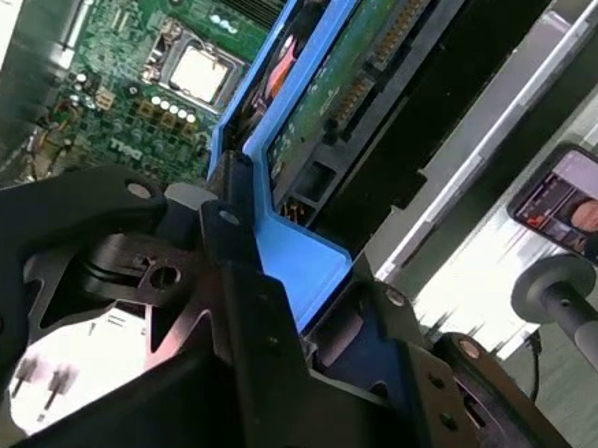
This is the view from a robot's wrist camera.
<question>Depth estimate for the point at (256, 25), please. No need to be exact.</question>
<answer>0.39 m</answer>
<question>Give the 3D distance separating the point at (583, 391) and the point at (19, 325). No need to be exact.</question>
<answer>2.17 m</answer>
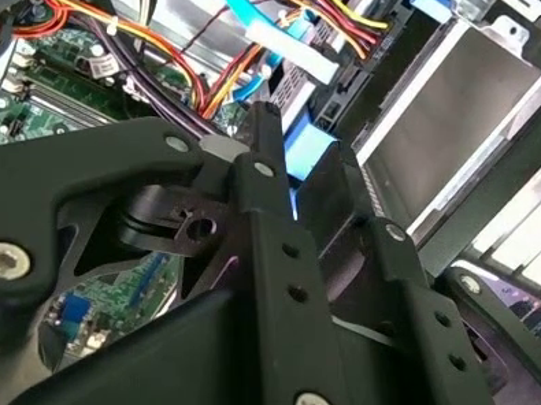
<question>Depth estimate for the point at (89, 186), please. No need to be exact.</question>
<answer>0.09 m</answer>
<question>Give the 3D distance separating the point at (89, 186) and the point at (533, 274). No need to be exact.</question>
<answer>0.50 m</answer>
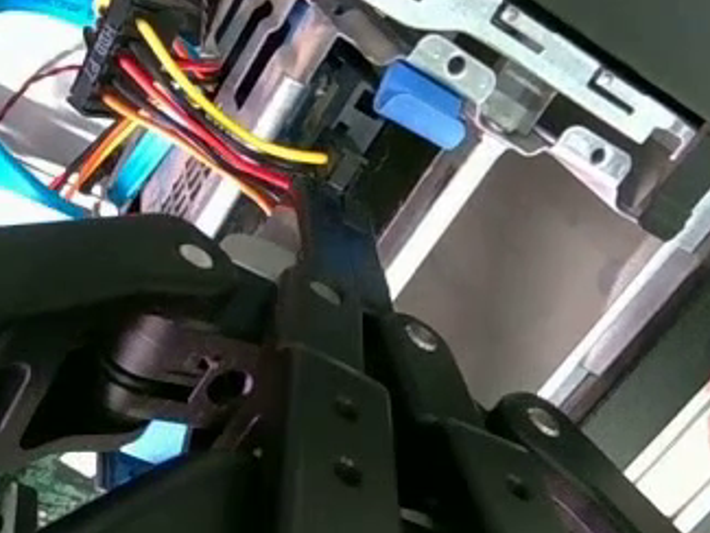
<question>Depth estimate for the point at (256, 311), please. No need to be exact.</question>
<answer>0.12 m</answer>
<question>Give the 3D distance separating the point at (256, 311) and the point at (138, 51). No need to be exact.</question>
<answer>0.06 m</answer>
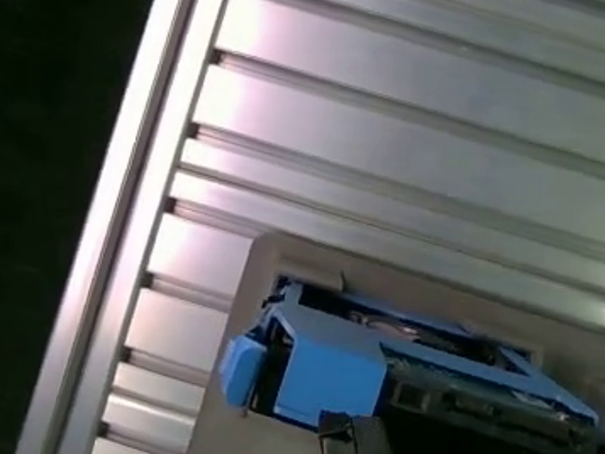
<question>Depth estimate for the point at (394, 55), please. No need to be exact.</question>
<answer>0.34 m</answer>
<question>Give the 3D distance separating the point at (327, 144) and the point at (268, 229). No need to be exact.</question>
<answer>0.05 m</answer>
